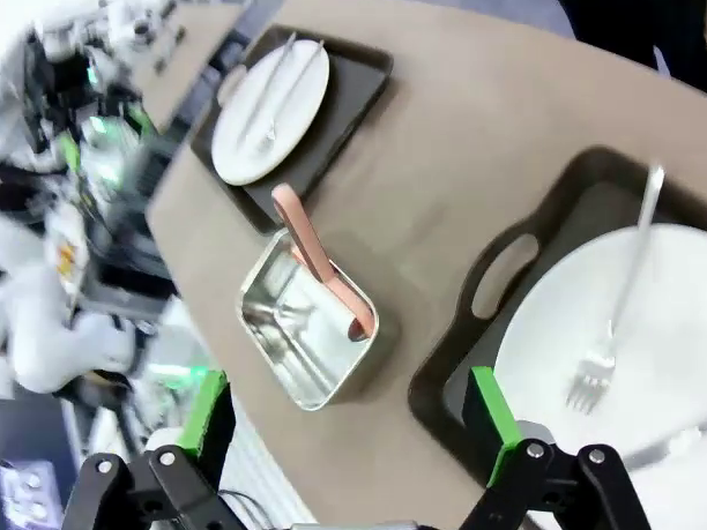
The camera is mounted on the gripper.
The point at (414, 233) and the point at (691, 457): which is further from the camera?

the point at (414, 233)

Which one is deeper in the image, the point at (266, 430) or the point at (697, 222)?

the point at (266, 430)

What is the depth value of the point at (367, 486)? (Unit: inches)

15.0 inches

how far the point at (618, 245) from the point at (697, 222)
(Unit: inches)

3.1 inches

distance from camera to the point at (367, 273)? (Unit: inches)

17.9 inches

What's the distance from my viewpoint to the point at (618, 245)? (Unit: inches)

11.0 inches

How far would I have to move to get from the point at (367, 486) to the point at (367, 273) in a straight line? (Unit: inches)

8.9 inches

